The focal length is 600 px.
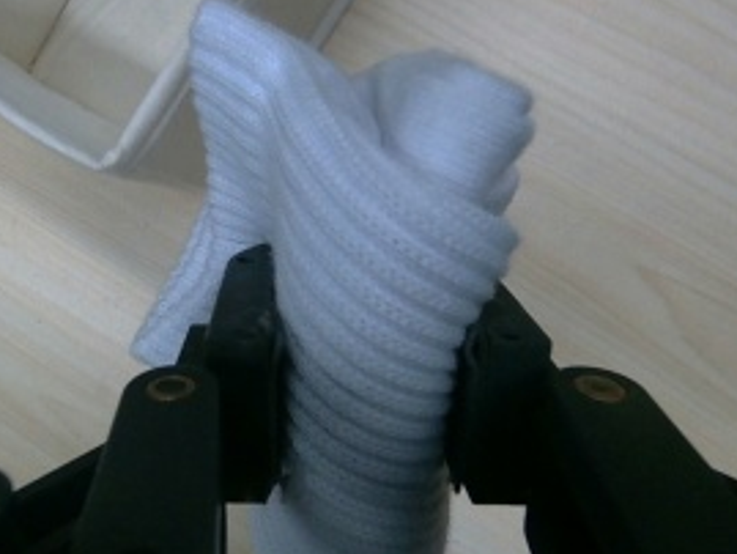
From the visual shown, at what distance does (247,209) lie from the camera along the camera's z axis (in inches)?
4.12

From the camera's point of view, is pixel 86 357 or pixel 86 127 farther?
pixel 86 357

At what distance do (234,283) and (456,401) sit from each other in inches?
1.43

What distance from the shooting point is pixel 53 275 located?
0.868ft

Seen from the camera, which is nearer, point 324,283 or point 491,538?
point 324,283

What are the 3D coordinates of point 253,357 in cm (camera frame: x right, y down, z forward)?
(-1.5, 1.0, 7.5)

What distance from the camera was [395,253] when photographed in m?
0.078

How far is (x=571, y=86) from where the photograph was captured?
26.5cm

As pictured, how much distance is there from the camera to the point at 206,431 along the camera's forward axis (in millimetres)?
62

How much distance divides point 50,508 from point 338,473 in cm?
3.8

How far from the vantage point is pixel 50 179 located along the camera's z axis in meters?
0.262

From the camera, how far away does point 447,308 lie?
8.1 centimetres

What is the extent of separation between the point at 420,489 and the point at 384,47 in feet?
0.717

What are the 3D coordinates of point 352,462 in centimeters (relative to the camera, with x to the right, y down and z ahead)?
(-0.3, 2.6, 8.4)

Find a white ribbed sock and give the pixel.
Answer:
(365, 218)

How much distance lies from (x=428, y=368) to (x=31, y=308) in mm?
248

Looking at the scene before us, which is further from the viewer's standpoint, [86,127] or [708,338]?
[708,338]

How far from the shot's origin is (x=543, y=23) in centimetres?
26.3
